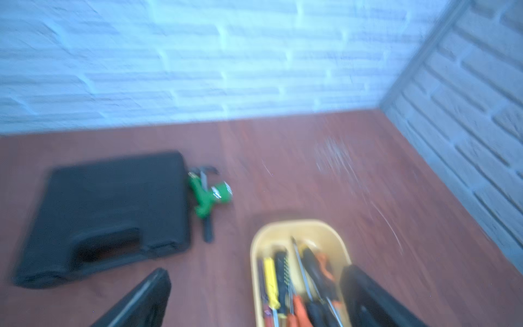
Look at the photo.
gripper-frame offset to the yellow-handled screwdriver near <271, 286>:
Right: 2.3 cm, down: 21.6 cm, forward: 12.6 cm
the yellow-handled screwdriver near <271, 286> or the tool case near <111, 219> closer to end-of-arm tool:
The yellow-handled screwdriver
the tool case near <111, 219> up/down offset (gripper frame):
Down: 12.2 cm
